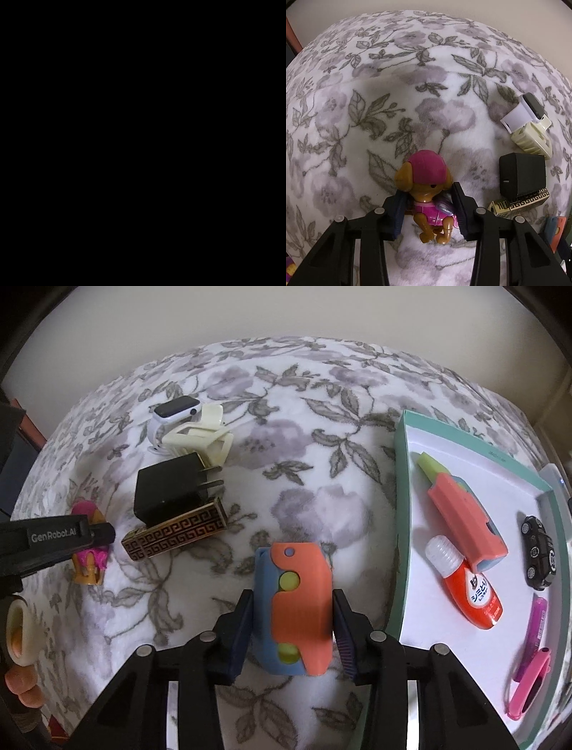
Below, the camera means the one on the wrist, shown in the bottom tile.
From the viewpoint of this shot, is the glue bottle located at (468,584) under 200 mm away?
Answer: Yep
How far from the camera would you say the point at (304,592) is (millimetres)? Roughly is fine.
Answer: The depth is 103 mm.
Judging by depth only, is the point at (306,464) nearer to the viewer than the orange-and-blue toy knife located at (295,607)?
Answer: Nope
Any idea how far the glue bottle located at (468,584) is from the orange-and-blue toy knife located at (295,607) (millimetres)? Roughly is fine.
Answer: Estimated: 105 mm.
